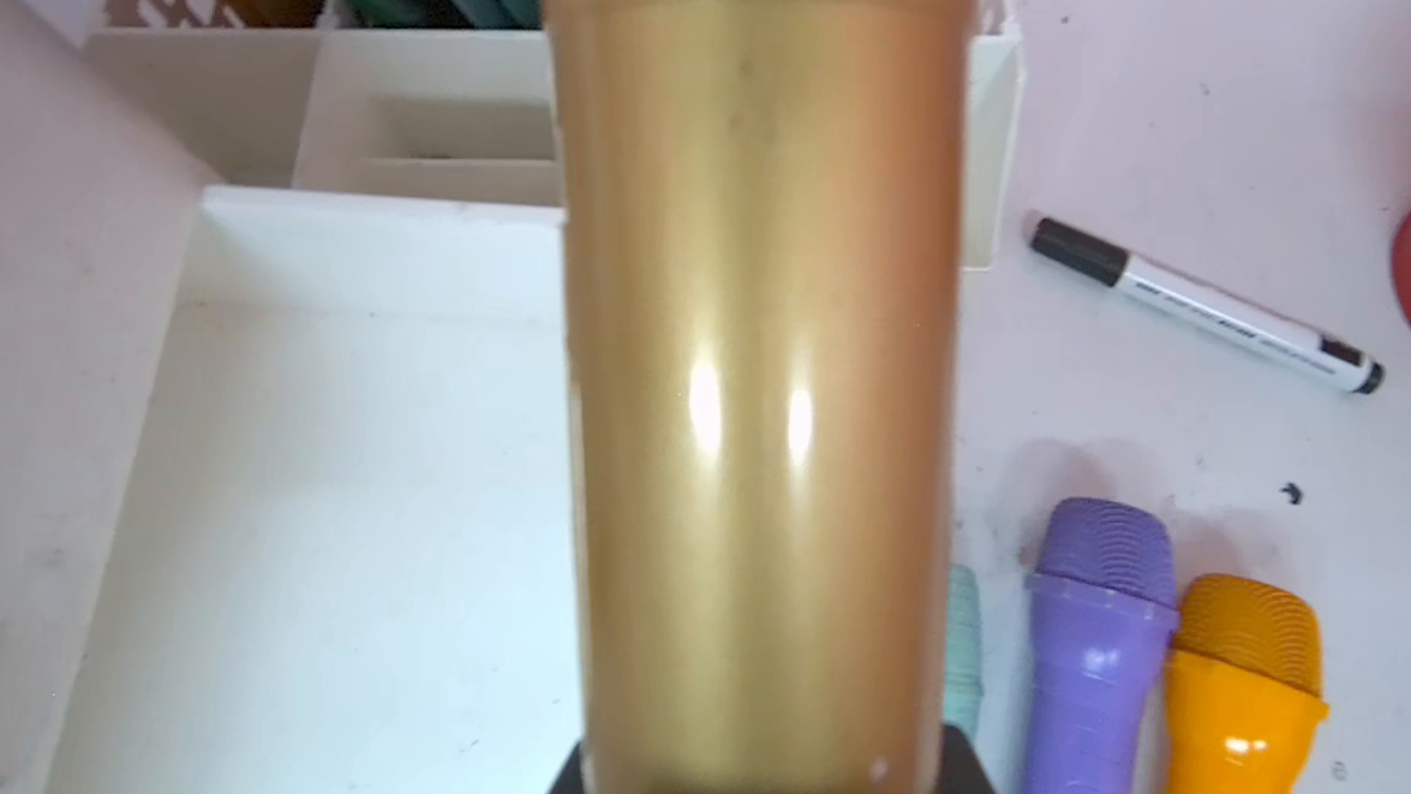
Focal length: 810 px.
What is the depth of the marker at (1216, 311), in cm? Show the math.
Real size ~ 14.8 cm
Edge pixels: (1033, 232), (1381, 382)
Apparent size = sqrt((1381 - 1033)**2 + (382 - 232)**2) = 379 px
Depth = focal length * real size / apparent size = 810 * 14.8 / 379 = 31.6 cm
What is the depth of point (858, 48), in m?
0.054
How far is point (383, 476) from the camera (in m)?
0.216
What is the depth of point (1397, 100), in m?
0.384
